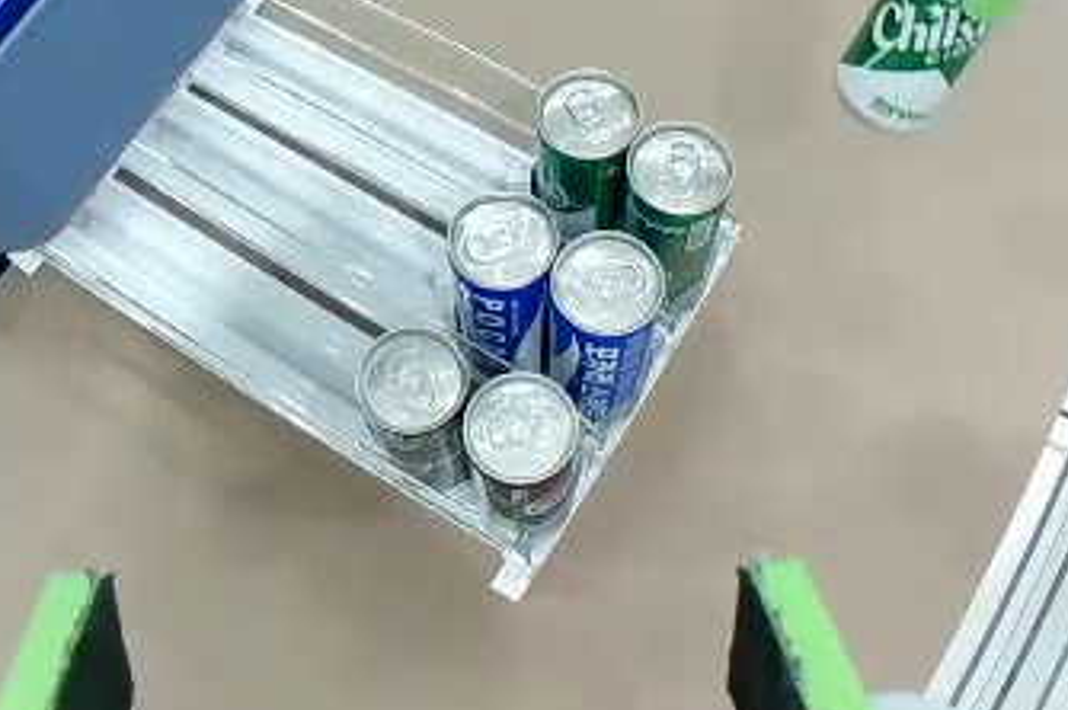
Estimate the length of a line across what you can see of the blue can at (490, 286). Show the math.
Real size ≈ 3.9 cm
Endpoints: (458, 286), (545, 286)
Size in the image = 545 - 458 = 87 px
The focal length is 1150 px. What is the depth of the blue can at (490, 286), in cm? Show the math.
Distance from the camera = focal length * real size / size in the image = 1150 * 3.9 / 87 = 51.6 cm
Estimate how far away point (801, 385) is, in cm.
62.9
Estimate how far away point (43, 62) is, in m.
0.402
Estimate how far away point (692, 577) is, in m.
0.588
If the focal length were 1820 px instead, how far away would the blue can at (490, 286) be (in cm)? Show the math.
Distance from the camera = focal length * real size / size in the image = 1820 * 3.9 / 87 = 81.6 cm
